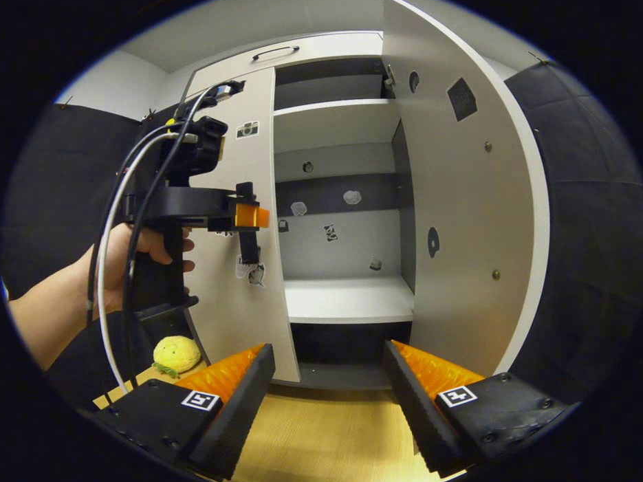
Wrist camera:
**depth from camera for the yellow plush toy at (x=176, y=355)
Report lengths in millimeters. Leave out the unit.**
431

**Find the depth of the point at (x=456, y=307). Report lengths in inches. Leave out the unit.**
6.7

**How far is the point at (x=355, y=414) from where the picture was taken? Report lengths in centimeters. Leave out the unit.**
35.9

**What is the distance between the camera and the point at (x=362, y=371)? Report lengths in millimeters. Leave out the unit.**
418

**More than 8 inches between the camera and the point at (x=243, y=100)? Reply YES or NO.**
YES

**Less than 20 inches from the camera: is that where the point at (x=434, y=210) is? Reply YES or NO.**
YES

